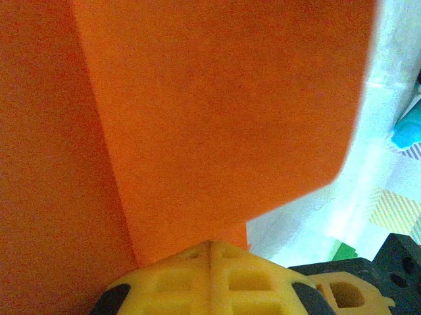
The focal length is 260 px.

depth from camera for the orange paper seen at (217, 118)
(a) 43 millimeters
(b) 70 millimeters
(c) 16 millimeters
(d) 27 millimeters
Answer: (b)
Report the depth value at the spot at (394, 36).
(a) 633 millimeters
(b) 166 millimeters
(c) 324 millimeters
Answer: (b)
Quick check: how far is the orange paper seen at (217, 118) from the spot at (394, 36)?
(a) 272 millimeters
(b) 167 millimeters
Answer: (b)
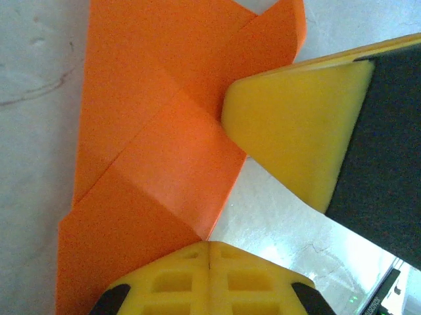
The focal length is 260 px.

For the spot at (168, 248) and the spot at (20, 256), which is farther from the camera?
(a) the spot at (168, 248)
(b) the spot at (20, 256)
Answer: (a)
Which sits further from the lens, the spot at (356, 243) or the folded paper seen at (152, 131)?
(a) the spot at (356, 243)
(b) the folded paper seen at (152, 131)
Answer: (a)
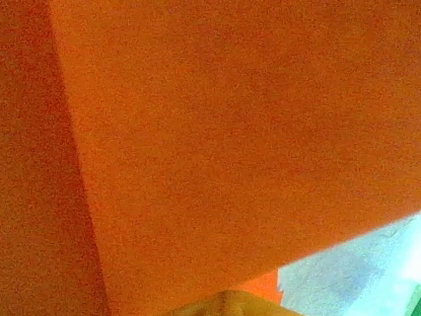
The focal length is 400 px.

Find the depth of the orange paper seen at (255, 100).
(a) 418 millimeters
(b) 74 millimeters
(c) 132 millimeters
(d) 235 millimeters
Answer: (b)
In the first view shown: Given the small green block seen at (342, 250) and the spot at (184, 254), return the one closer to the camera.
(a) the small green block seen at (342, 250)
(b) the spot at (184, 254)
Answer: (b)
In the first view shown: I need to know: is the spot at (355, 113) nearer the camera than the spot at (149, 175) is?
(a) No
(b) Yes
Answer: (a)
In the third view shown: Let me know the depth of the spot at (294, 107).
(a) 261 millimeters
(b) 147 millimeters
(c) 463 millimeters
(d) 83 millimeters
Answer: (d)
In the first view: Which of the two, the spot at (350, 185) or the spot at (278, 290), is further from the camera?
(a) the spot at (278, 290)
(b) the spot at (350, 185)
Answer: (b)
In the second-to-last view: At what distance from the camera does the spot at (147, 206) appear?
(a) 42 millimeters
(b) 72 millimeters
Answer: (b)
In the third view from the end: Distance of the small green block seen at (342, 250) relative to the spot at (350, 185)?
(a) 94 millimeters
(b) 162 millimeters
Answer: (b)
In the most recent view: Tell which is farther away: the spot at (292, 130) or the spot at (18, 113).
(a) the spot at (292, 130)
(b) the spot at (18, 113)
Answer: (a)
